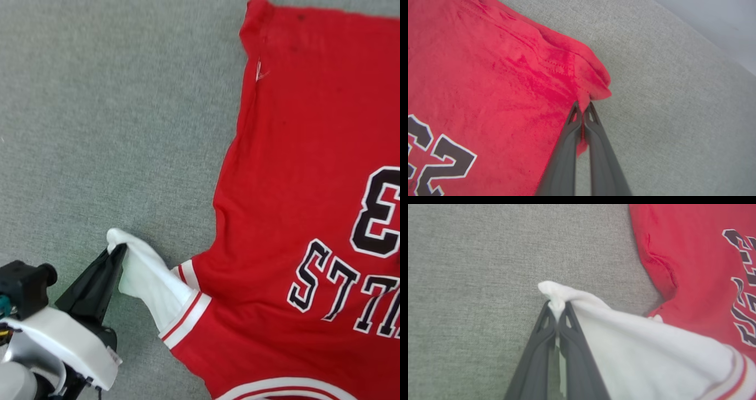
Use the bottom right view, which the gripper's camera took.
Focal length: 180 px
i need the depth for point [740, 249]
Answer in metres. 0.22 metres
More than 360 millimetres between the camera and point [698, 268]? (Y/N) N
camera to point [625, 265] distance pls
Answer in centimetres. 16 centimetres
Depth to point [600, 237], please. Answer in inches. 6 inches
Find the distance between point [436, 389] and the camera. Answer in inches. 4 inches
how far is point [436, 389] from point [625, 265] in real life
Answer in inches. 6 inches
